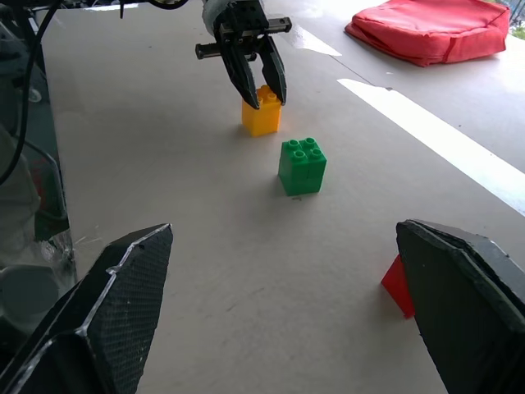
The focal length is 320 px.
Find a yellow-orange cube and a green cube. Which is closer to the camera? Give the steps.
Yellow-orange cube: at (261, 121), depth ≈ 32.7 cm
Green cube: at (303, 160), depth ≈ 25.9 cm
Depths: 25.9 < 32.7
Answer: green cube
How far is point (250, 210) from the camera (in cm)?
26.8
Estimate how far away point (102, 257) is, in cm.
7.3
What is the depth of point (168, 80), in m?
0.411
